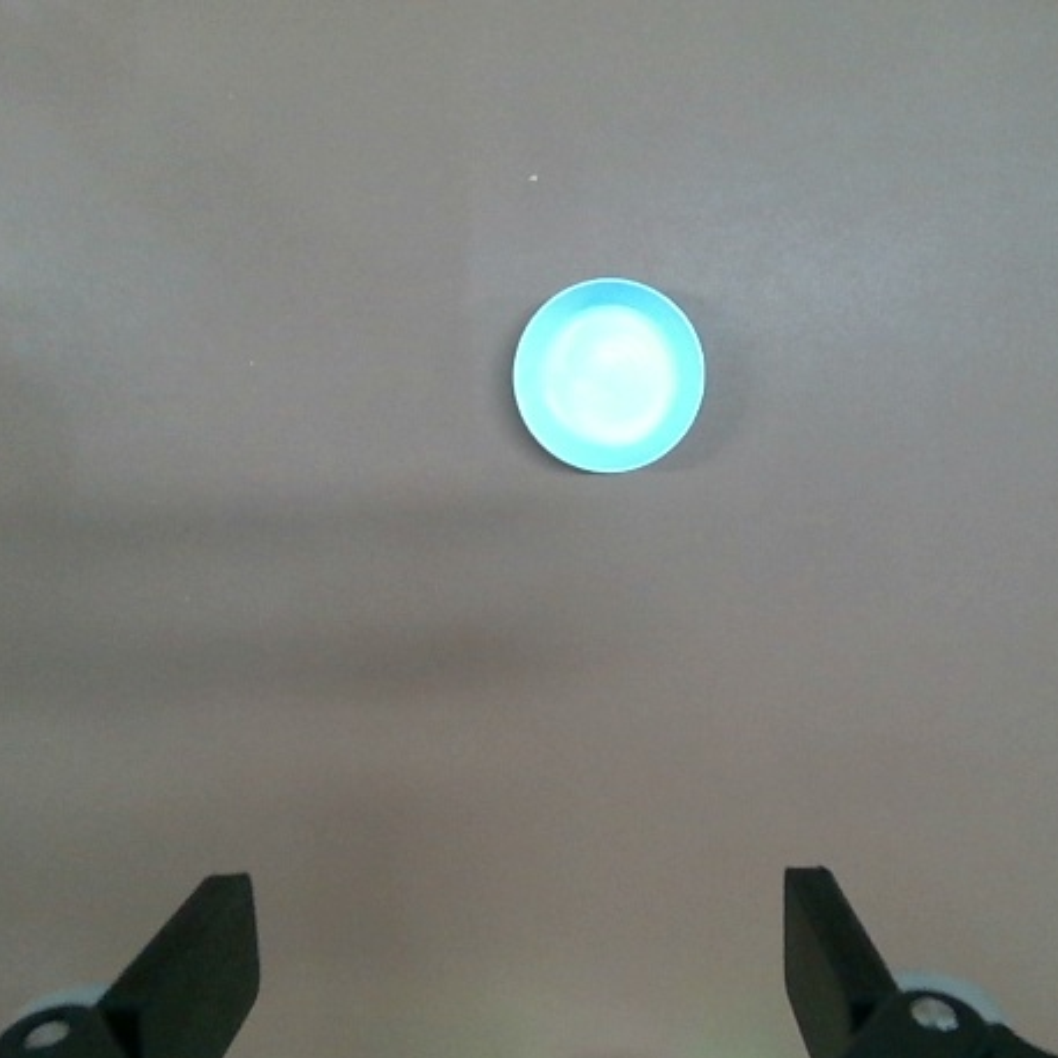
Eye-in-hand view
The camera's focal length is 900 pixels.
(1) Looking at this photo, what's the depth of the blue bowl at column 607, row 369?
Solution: 59.6 centimetres
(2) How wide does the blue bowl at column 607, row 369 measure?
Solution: 12.2 centimetres
